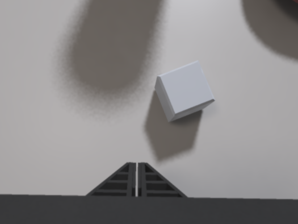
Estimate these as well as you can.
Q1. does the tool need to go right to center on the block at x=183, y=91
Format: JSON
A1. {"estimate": true}

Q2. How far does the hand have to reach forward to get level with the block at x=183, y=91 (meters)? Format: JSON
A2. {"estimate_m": 0.045}

